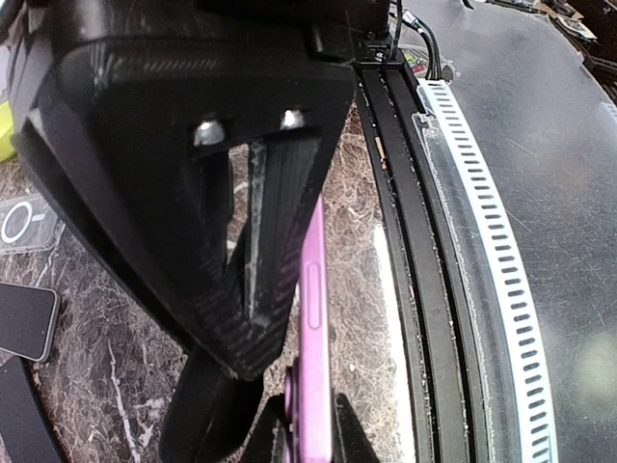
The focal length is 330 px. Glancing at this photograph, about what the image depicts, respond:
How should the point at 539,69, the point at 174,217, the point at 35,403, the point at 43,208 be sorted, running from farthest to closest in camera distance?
the point at 539,69 > the point at 43,208 > the point at 35,403 > the point at 174,217

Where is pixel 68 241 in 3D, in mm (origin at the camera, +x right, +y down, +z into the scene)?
(-241, 9, 287)

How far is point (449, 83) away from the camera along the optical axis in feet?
1.215

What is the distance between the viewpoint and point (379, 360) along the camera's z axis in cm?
22.9

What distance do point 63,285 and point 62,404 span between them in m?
0.116

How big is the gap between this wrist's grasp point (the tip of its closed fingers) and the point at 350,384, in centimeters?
14.5

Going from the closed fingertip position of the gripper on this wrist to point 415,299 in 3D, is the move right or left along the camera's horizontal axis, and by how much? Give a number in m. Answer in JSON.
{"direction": "right", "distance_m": 0.091}

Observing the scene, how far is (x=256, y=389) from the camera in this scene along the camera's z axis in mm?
86

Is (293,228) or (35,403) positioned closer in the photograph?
(293,228)

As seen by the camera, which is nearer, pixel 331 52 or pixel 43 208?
pixel 331 52

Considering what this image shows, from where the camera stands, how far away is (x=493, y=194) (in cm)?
29.0

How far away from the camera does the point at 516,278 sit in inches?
9.83

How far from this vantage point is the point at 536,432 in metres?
0.185

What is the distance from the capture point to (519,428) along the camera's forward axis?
7.46 inches

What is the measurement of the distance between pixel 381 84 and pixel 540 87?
266 mm

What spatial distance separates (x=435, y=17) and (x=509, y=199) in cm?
39.0

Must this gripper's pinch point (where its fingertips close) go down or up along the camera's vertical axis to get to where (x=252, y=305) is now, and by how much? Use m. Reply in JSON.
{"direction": "up", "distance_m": 0.036}

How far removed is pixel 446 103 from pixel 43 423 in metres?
0.538

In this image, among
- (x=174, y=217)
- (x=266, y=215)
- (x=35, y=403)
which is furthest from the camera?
(x=35, y=403)

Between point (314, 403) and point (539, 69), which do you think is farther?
point (539, 69)

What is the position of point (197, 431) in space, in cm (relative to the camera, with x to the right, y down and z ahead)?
(-2.6, 4.9, 6.9)

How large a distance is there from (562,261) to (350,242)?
0.706ft

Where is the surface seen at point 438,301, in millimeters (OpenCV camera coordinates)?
(111, 55, 247)

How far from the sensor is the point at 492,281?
0.250 m

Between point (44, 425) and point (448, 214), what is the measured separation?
1.353 ft

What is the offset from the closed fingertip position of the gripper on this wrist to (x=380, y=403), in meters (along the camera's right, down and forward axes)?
(0.055, 0.070, 0.121)

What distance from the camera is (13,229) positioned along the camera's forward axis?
29.3 centimetres
